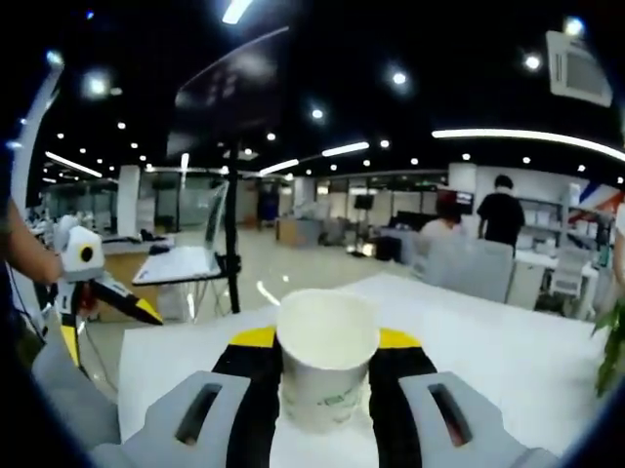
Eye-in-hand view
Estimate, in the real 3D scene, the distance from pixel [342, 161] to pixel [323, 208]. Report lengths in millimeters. 1504 millimeters
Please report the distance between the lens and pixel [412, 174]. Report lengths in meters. 5.276 meters
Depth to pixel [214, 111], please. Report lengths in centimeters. 48.2 centimeters
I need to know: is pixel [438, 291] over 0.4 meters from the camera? yep
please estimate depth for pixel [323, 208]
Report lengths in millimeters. 5964 millimeters
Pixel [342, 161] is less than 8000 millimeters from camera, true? yep
